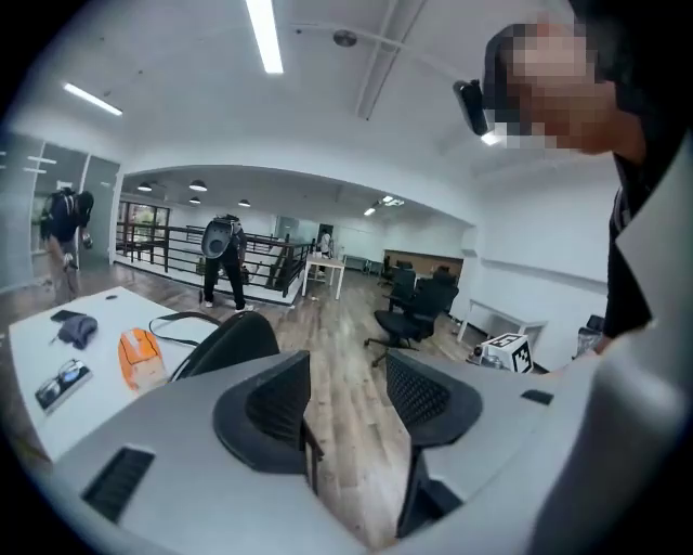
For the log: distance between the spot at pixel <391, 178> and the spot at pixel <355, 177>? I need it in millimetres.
616 mm
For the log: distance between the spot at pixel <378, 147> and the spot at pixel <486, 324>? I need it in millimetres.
3872 mm
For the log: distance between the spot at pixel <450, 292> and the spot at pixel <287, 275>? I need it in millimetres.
2353 mm
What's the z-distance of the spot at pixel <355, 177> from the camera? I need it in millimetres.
2379 mm
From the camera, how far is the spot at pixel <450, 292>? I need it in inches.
62.3 in
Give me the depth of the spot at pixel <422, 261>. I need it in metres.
4.932 m
